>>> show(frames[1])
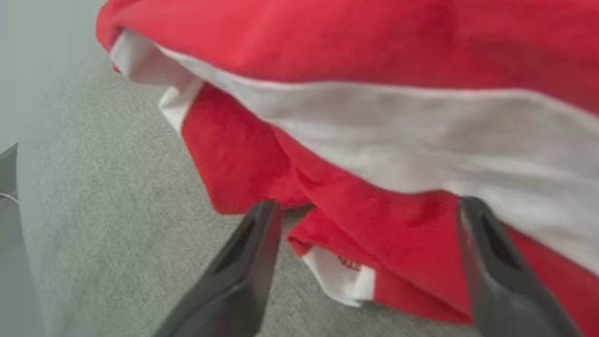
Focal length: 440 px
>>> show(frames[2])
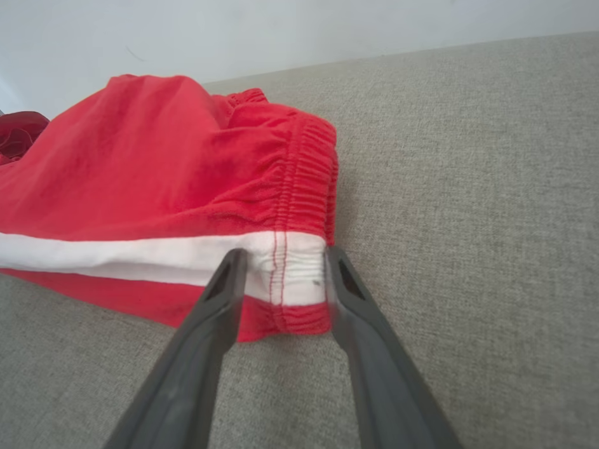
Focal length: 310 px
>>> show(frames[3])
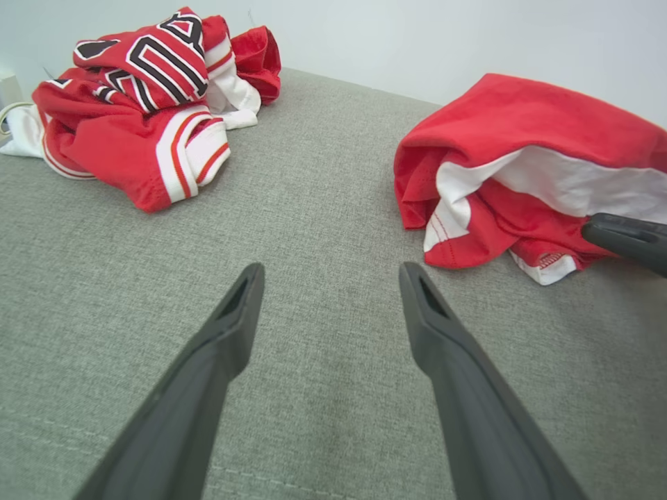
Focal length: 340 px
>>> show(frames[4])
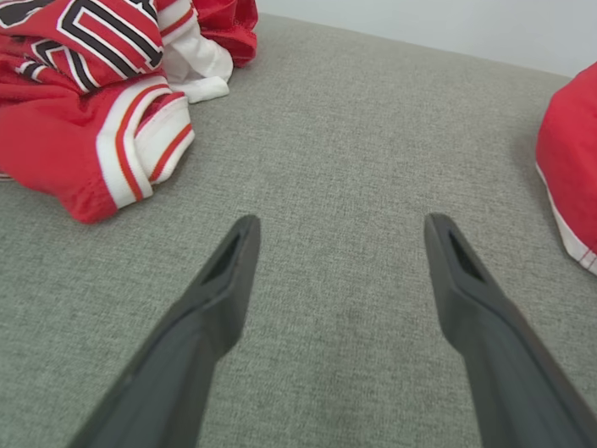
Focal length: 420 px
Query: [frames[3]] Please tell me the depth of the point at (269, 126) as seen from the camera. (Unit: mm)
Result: 279
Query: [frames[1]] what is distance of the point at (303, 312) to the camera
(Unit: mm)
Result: 129
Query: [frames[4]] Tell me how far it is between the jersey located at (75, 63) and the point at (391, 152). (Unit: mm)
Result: 171
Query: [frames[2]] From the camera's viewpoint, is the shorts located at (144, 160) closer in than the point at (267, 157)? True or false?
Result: false
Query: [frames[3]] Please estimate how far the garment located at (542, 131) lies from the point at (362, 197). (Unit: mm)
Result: 106
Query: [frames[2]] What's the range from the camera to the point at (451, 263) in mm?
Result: 112
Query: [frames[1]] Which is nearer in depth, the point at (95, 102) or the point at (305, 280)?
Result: point at (305, 280)
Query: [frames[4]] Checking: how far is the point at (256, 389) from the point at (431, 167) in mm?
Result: 153
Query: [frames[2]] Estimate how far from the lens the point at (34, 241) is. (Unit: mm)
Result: 152
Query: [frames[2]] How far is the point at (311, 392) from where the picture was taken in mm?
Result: 99
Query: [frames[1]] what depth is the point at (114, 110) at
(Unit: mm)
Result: 284
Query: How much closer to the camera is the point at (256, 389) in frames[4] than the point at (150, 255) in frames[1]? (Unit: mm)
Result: 37
